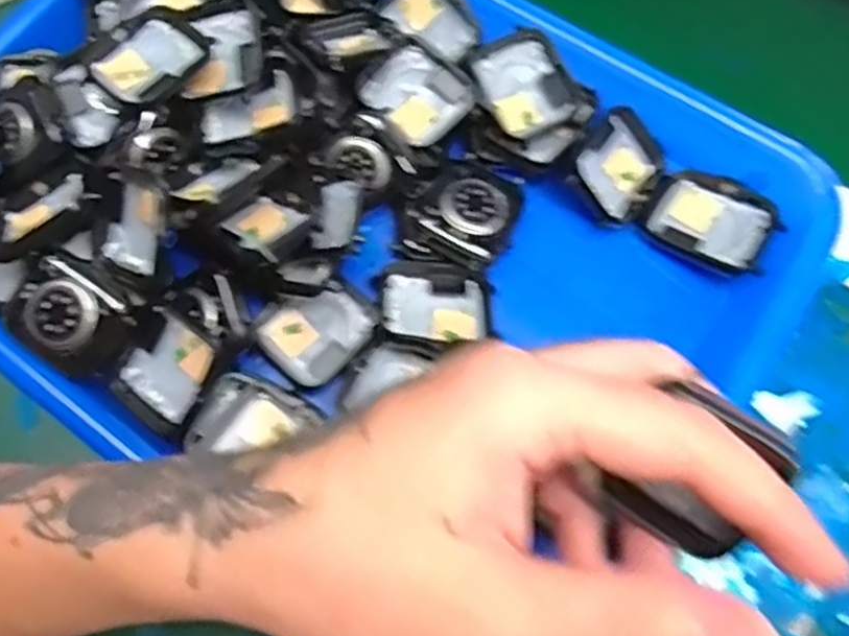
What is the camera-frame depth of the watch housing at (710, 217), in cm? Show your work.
Opposite edges: (655, 192), (766, 248)
True size across the view ~ 5.0 cm
Size in the image = sqrt((766 - 655)**2 + (248 - 192)**2) = 124 px
Focal length ~ 790 px
Distance = focal length * true size / size in the image = 790 * 5.0 / 124 = 31.9 cm
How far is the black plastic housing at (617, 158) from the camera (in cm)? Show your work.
Opposite edges: (649, 133), (587, 197)
True size across the view ~ 3.6 cm
Size in the image = sqrt((649 - 587)**2 + (197 - 133)**2) = 89 px
Distance = focal length * true size / size in the image = 790 * 3.6 / 89 = 32.0 cm
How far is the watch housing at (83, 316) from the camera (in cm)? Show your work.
Opposite edges: (25, 280), (123, 352)
True size across the view ~ 4.4 cm
Size in the image = sqrt((123 - 25)**2 + (352 - 280)**2) = 122 px
Distance = focal length * true size / size in the image = 790 * 4.4 / 122 = 28.5 cm
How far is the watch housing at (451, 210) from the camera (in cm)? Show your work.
Opposite edges: (396, 212), (520, 212)
True size across the view ~ 5.0 cm
Size in the image = 520 - 396 = 124 px
Distance = focal length * true size / size in the image = 790 * 5.0 / 124 = 31.9 cm
